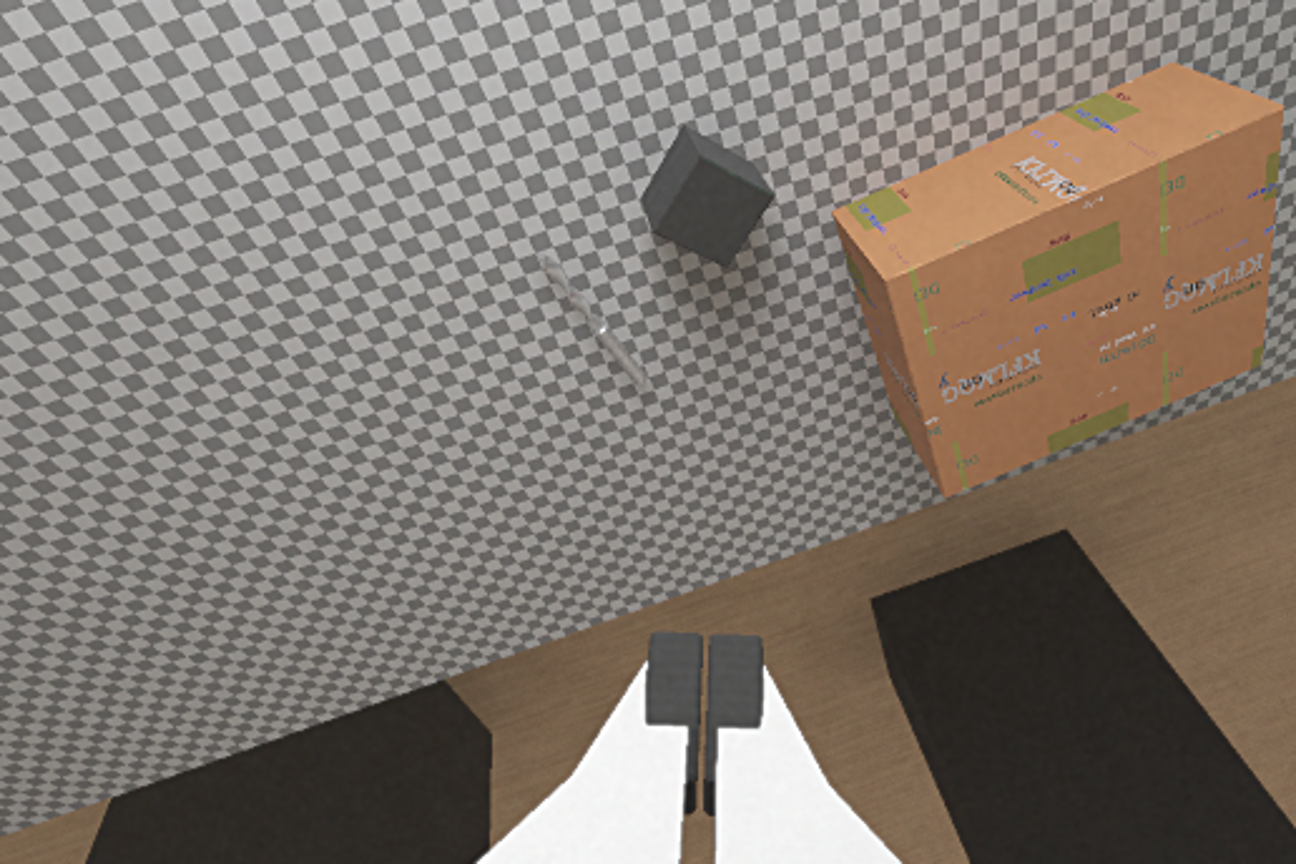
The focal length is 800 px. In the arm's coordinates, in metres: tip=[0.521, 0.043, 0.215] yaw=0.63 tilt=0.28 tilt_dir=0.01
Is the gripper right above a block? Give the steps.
Block: at (704, 197)
Going straight down, the gripper lands at: (579, 96)
Error right in the image ≈ 0.047 m
Error up in the image ≈ -0.031 m
Image right, in the arm's axes = (cos(yaw), sin(yaw)) = (cos(0.63), sin(0.63)) = (0.808, 0.589)
Image up, in the arm's axes = (-sin(yaw), cos(yaw)) = (-0.589, 0.808)
Move = error right · image right + error up · image up = 0.047 · (0.808, 0.589) + (-0.031) · (-0.589, 0.808) = (0.056, 0.003) m
New position = tip + move = (0.521, 0.043) + (0.056, 0.003) = (0.577, 0.046) m
Length of the move = √(0.056² + 0.003²) = 0.056 m
Lined up (within 0.02 m)? 0.056 ≥ 0.02, so no
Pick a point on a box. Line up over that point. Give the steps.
Box: at (1071, 272)
Going straight down, the gripper lands at: (579, 96)
Error right in the image ≈ 0.207 m
Error up in the image ≈ -0.063 m
Image right, in the arm's axes = (cos(yaw), sin(yaw)) = (cos(0.63), sin(0.63)) = (0.808, 0.589)
Image up, in the arm's axes = (-sin(yaw), cos(yaw)) = (-0.589, 0.808)
Move = error right · image right + error up · image up = 0.207 · (0.808, 0.589) + (-0.063) · (-0.589, 0.808) = (0.204, 0.071) m
New position = tip + move = (0.521, 0.043) + (0.204, 0.071) = (0.725, 0.114) m
Length of the move = √(0.204² + 0.071²) = 0.216 m
Lined up before moving (within 0.02 m)? 0.216 ≥ 0.02, so no
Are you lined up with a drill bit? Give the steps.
Drill bit: at (594, 320)
Going straight down, the gripper lands at: (579, 96)
Error right in the image ≈ -0.001 m
Error up in the image ≈ -0.106 m
Image right, in the arm's axes = (cos(yaw), sin(yaw)) = (cos(0.63), sin(0.63)) = (0.808, 0.589)
Image up, in the arm's axes = (-sin(yaw), cos(yaw)) = (-0.589, 0.808)
Move = error right · image right + error up · image up = -0.001 · (0.808, 0.589) + (-0.106) · (-0.589, 0.808) = (0.062, -0.086) m
New position = tip + move = (0.521, 0.043) + (0.062, -0.086) = (0.583, -0.043) m
Length of the move = √(0.062² + (-0.086)²) = 0.106 m
Lined up (within 0.02 m)? 0.106 ≥ 0.02, so no
